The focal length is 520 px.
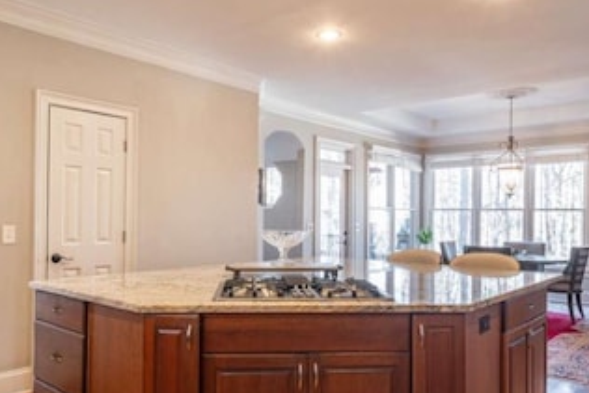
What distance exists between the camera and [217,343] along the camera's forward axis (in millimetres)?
2046

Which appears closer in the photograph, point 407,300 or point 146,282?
point 407,300

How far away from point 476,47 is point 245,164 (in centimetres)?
238

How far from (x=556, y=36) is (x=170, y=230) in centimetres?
356

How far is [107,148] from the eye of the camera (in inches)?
163

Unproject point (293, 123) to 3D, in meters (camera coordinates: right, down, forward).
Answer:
(-0.02, -0.96, 6.98)

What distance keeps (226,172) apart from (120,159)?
1148 millimetres

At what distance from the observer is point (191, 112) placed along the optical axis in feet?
15.7

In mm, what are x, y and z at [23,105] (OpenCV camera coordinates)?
(-1888, -632, 3653)

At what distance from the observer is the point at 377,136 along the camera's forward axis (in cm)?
844

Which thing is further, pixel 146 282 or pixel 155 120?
pixel 155 120

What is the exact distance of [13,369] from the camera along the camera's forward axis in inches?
141

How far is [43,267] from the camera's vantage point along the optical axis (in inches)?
147

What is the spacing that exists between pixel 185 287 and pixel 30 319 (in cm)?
185

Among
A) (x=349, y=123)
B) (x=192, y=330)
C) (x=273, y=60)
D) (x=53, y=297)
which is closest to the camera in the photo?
(x=192, y=330)

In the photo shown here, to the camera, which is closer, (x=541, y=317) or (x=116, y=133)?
(x=541, y=317)

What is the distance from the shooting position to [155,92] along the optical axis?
4492mm

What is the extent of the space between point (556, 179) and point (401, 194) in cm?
239

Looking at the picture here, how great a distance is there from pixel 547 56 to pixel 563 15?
1.05 metres

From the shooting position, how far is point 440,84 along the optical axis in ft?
19.0

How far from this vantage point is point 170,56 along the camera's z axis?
14.9ft

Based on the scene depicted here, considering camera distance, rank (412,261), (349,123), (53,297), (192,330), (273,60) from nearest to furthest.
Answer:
(192,330), (53,297), (412,261), (273,60), (349,123)

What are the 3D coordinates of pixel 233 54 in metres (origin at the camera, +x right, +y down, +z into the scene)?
(-0.54, -1.26, 4.70)
